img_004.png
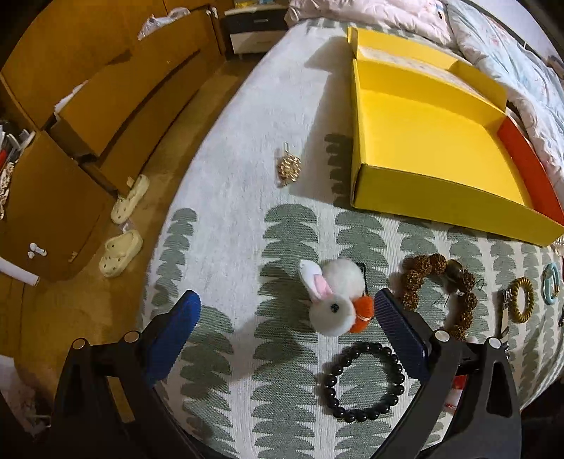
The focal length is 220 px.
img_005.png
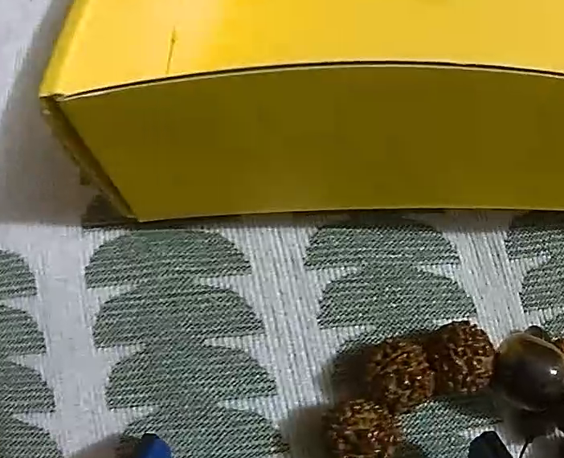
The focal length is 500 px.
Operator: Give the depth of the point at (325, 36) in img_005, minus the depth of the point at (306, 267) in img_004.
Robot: 2.4 cm
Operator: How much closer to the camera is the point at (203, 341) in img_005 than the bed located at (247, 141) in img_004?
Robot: 11.4 cm
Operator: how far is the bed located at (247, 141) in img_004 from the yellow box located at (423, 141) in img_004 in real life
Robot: About 22.1 cm
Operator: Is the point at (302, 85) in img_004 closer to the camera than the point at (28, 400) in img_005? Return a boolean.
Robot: False
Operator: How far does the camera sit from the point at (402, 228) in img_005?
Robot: About 14.2 cm
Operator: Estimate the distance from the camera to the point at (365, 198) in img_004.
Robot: About 16.9 cm
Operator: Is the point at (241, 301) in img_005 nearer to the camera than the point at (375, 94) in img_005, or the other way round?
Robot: The point at (375, 94) in img_005
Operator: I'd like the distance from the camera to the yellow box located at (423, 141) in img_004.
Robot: About 21.7 cm
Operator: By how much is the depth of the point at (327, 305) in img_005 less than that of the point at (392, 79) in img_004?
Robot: 12.2 cm
